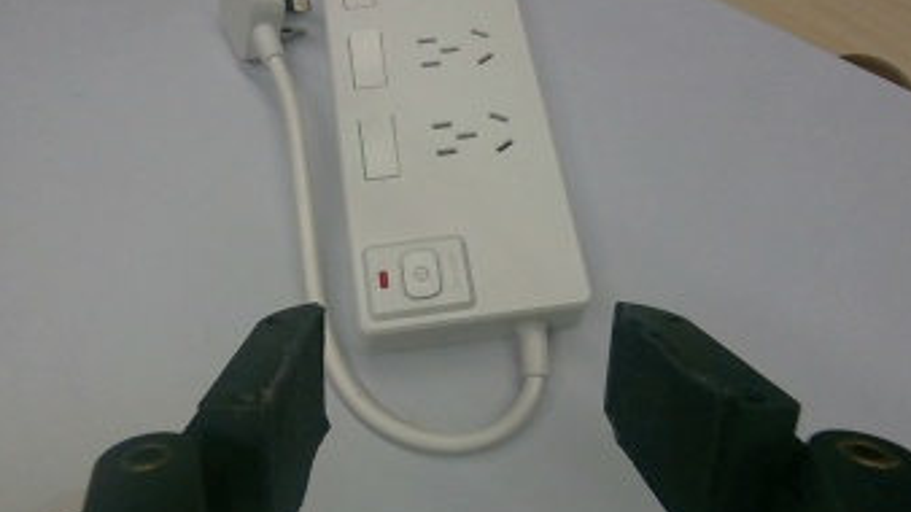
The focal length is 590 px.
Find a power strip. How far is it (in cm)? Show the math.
Pixel: (467, 265)
Edge pixels: (342, 171), (551, 145)
Apparent size = √((551 − 342)² + (171 − 145)²) = 211 px
Real size ≈ 8.3 cm
Depth = focal length × real size / apparent size = 590 × 8.3 / 211 = 23.2 cm
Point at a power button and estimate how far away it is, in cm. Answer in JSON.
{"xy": [421, 260], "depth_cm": 21.5}
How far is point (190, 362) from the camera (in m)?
0.232
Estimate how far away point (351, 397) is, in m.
0.219
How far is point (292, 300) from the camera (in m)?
0.239
